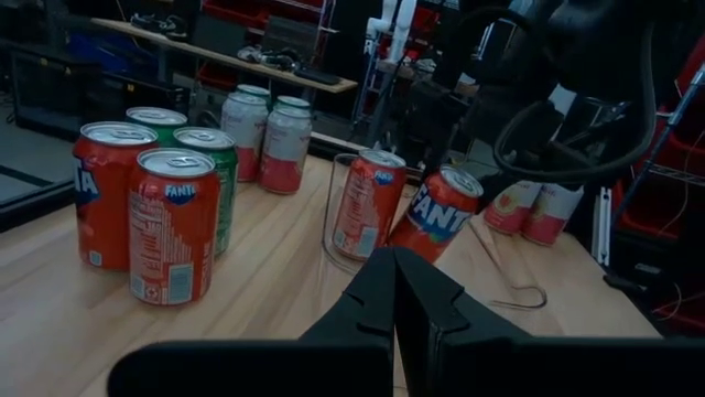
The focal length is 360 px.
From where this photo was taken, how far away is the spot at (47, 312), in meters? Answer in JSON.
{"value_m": 0.266}
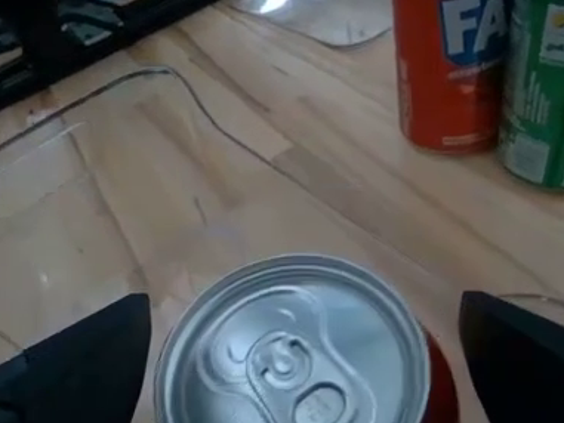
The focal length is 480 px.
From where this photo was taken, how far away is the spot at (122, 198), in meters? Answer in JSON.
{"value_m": 0.346}
